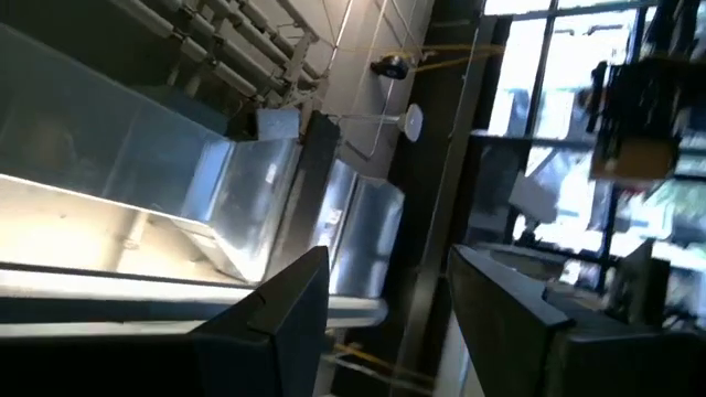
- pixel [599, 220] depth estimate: 3.22 meters
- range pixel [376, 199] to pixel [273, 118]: 1.42 meters
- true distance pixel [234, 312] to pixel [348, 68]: 3.37 meters
